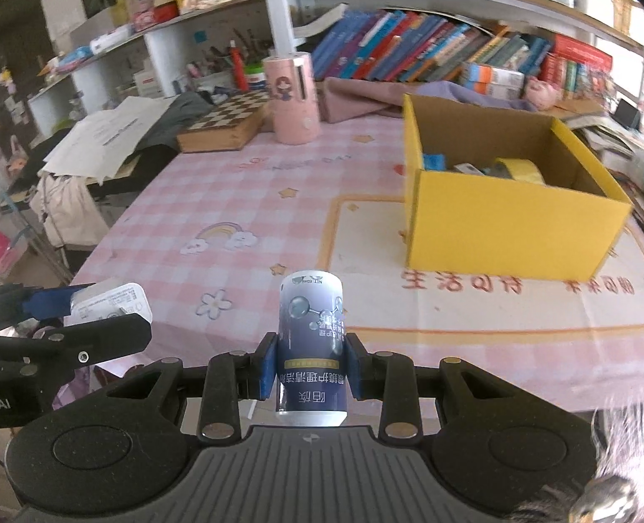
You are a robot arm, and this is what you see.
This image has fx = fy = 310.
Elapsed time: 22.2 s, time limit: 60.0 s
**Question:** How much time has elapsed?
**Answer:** The elapsed time is 22.2 s.

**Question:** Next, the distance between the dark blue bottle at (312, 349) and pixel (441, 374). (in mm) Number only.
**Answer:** 56

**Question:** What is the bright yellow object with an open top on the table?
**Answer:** It is an open box with a few items inside.

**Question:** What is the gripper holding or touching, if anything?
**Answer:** A blue and white bottle

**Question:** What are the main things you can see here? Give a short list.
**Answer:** Table, pink checked tablecloth, books, yellow box, pink cup, bottle, gripper

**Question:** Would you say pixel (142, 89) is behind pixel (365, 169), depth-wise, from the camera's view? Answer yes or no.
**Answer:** yes

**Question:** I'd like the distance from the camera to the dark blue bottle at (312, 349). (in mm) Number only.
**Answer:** 122

